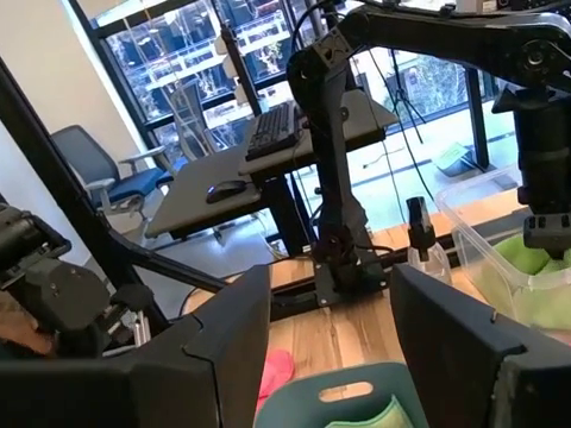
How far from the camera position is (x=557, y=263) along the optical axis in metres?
0.429

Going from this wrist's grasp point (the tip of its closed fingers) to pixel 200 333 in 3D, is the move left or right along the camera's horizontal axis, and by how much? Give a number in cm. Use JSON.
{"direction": "left", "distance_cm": 2.9}

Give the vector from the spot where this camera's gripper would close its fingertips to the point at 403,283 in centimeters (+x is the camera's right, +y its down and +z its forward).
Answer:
(1.5, -0.1, -1.4)

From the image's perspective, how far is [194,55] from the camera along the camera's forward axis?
10.908 feet

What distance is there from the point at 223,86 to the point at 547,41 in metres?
3.324

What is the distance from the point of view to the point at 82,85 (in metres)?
3.227

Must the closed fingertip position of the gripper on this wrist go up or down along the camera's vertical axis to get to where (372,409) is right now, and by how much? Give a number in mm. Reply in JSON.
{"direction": "down", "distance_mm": 198}

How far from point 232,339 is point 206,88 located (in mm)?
3624

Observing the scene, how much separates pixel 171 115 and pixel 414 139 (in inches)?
85.51

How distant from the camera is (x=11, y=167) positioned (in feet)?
9.414

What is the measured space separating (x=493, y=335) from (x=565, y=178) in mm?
430

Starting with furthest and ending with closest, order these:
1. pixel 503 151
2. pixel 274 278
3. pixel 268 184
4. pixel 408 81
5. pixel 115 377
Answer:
1. pixel 408 81
2. pixel 503 151
3. pixel 268 184
4. pixel 274 278
5. pixel 115 377

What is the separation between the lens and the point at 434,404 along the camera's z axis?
0.080m

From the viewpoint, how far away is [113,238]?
62.3 centimetres

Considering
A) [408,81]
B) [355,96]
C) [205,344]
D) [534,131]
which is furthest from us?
[408,81]

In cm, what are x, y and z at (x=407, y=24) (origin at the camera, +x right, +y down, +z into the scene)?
(13.4, -20.8, 41.6)

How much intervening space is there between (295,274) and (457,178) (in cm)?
215.5

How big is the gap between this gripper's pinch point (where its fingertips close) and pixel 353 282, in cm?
57.6

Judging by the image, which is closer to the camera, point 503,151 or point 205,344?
point 205,344

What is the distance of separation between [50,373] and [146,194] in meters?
3.266

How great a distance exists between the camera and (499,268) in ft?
1.404

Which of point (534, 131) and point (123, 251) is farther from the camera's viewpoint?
point (123, 251)

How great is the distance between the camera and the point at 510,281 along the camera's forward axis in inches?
15.90

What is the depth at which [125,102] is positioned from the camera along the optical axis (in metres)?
3.434

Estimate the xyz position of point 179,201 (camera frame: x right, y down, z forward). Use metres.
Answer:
(-0.344, -0.041, 1.263)

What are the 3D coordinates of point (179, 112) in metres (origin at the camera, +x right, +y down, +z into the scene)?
(-0.867, -0.832, 3.176)

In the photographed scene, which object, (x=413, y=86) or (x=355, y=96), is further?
(x=413, y=86)
